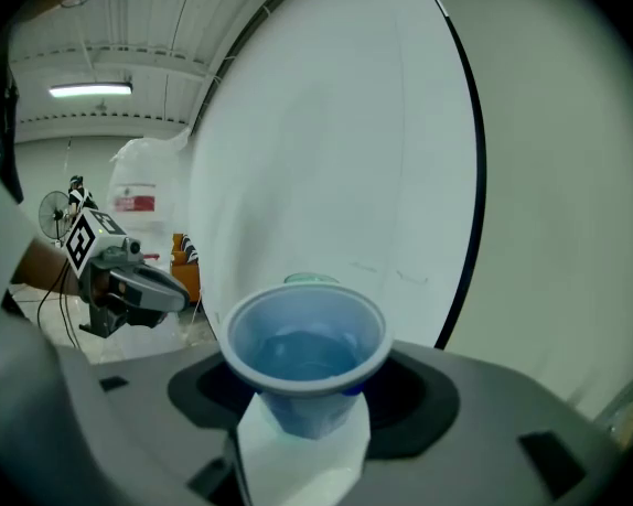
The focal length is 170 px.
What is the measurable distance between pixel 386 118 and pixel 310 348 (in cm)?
31.6

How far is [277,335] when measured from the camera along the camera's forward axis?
107 millimetres

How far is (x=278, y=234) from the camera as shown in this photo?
41.1 cm

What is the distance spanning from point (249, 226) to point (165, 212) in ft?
1.249

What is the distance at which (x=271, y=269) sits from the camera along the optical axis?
1.449ft

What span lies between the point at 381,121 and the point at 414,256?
21.1 cm

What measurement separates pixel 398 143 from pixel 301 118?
26.2 cm

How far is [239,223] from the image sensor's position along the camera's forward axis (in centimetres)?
59.6

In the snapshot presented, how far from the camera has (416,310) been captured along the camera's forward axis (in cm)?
20.1

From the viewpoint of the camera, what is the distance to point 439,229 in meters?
0.179

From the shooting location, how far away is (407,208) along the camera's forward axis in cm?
20.5

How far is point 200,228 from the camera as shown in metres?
1.324

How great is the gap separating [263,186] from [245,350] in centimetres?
46.6

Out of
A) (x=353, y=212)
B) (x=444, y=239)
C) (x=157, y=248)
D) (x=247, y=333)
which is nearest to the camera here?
(x=247, y=333)

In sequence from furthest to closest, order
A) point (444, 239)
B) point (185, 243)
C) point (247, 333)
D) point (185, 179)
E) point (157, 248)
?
point (185, 179) → point (185, 243) → point (157, 248) → point (444, 239) → point (247, 333)

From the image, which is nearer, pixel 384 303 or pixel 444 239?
pixel 444 239

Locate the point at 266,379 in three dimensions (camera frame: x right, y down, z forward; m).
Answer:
(-0.019, 0.050, 0.054)

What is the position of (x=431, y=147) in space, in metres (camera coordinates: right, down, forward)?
(0.152, -0.137, 0.172)

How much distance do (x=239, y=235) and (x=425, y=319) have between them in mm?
621

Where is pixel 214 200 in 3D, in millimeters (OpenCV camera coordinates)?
(-634, -334, 904)

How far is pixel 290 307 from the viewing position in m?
0.108

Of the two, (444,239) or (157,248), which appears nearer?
(444,239)

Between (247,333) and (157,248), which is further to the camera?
(157,248)
